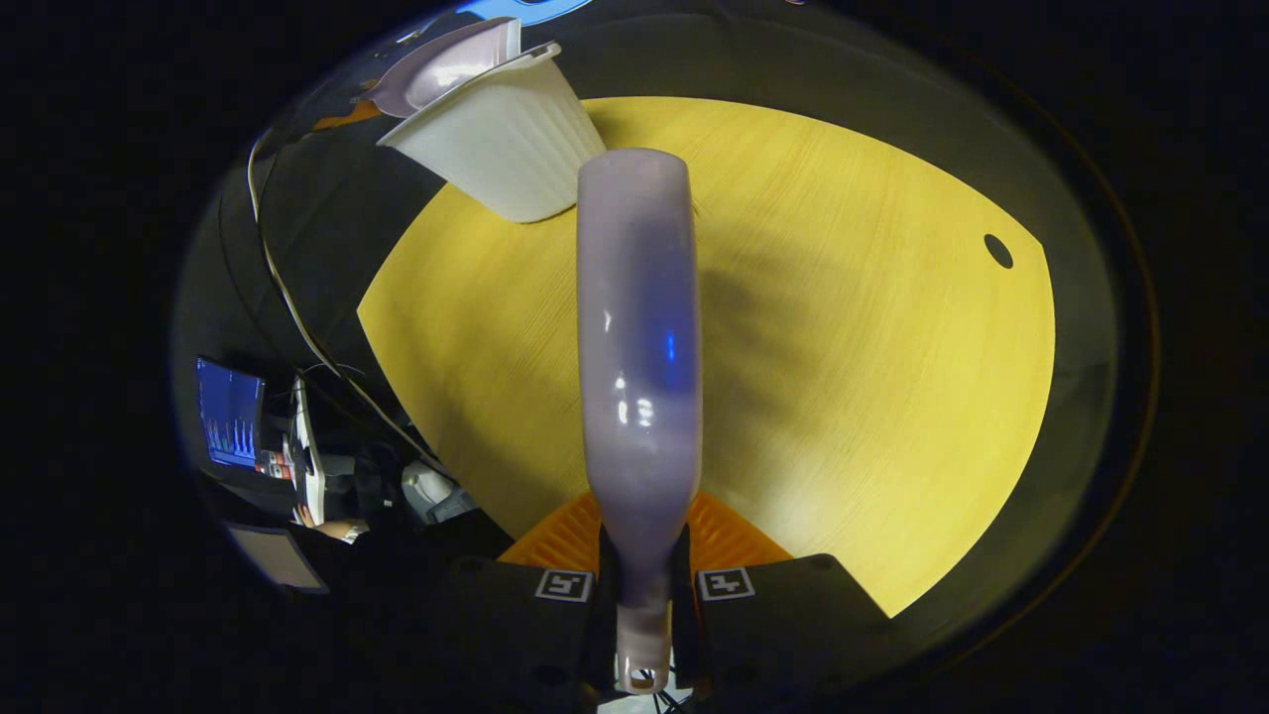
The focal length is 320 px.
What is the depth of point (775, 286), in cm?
19.6
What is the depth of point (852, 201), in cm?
18.3
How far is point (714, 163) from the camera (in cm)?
21.8
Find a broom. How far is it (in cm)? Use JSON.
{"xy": [639, 347], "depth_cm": 8.4}
